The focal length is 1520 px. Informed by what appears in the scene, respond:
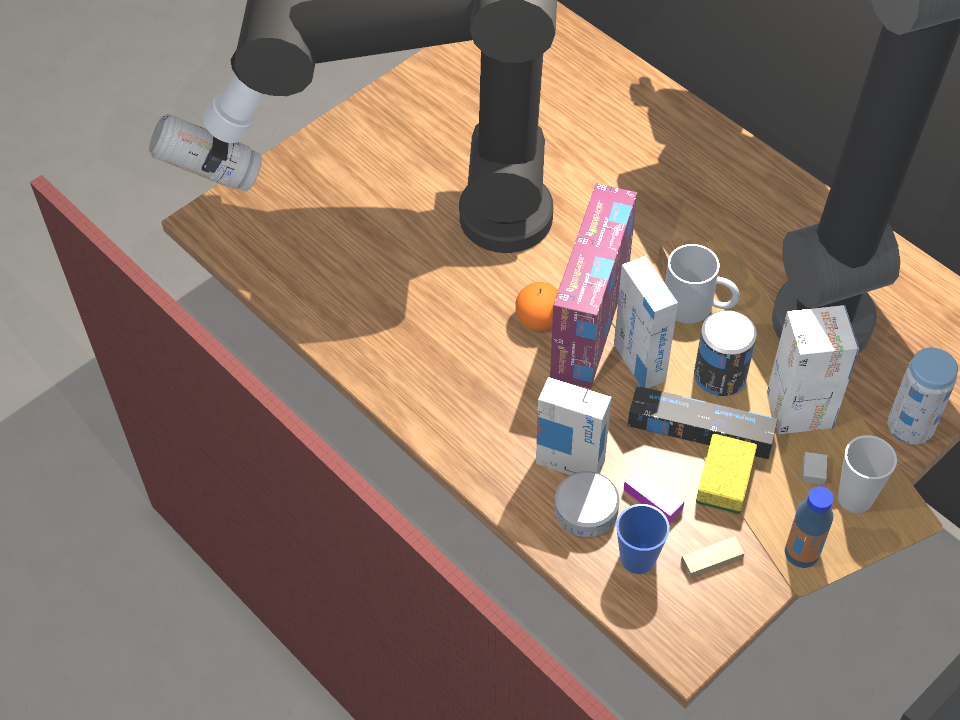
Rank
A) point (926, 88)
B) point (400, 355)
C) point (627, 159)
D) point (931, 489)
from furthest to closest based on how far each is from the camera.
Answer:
point (931, 489), point (627, 159), point (400, 355), point (926, 88)

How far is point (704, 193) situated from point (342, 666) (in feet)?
3.074

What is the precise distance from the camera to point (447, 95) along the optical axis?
2480 millimetres

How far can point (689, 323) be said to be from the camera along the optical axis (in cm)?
220.4

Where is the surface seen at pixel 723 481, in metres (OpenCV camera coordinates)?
(0.322, 0.161, 2.009)

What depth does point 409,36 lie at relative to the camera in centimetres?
199.6

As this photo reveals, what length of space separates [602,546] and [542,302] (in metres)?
0.368

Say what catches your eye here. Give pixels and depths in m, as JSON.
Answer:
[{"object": "box", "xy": [571, 428], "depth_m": 1.967}]

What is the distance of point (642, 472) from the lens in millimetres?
2036

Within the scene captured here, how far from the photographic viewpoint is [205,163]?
2206 millimetres

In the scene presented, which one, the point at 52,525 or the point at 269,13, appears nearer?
the point at 269,13

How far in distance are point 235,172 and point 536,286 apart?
0.477 metres

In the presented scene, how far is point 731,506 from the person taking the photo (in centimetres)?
201.0

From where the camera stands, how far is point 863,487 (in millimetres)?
1952

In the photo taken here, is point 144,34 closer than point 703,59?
No

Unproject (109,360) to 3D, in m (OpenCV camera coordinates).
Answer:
(-0.580, 0.001, 2.379)

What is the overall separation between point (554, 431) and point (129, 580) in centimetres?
109.4

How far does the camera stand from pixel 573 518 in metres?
1.983
